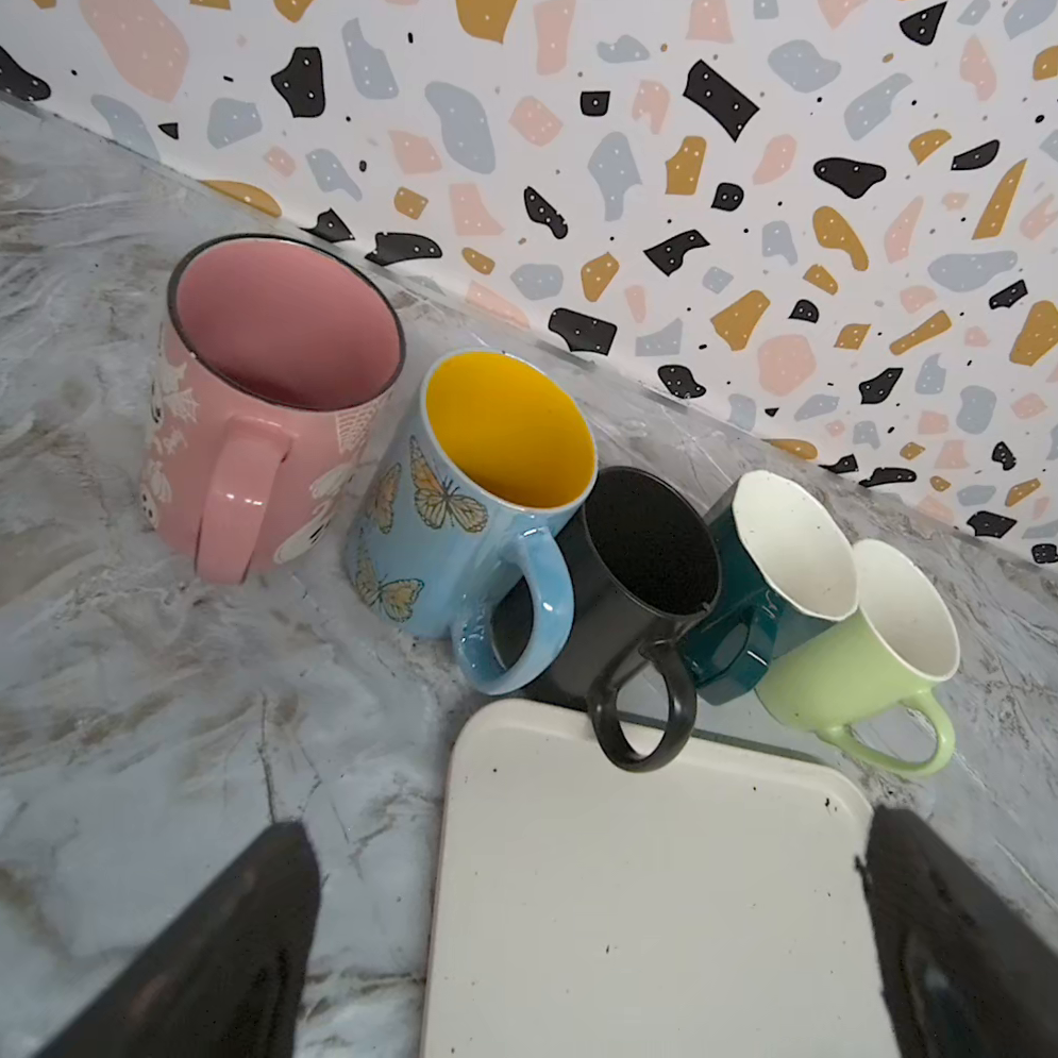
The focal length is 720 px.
**What's the range from the camera to the black mug near x=632, y=541? Give it in cm. A rough figure will do. Format: JSON**
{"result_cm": 38}

**Can the hand, opened 10 cm, get around the blue mug near x=483, y=502? Format: JSON**
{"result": true}

**Measured side to side, is the pink mug near x=278, y=364 larger than 4.7 cm? Format: JSON**
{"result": true}

**Give the true size of the blue mug near x=483, y=502 along its longest axis. Give it in cm. A rough figure will do. Format: JSON**
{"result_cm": 13}

**how far away is the blue mug near x=483, y=502 from the camera in this shot
Give it in cm. A rough figure will do. Format: JSON**
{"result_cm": 28}

**Quick question, how long is the pink mug near x=278, y=364? Give it in cm. A rough figure will do. Format: JSON**
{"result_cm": 13}

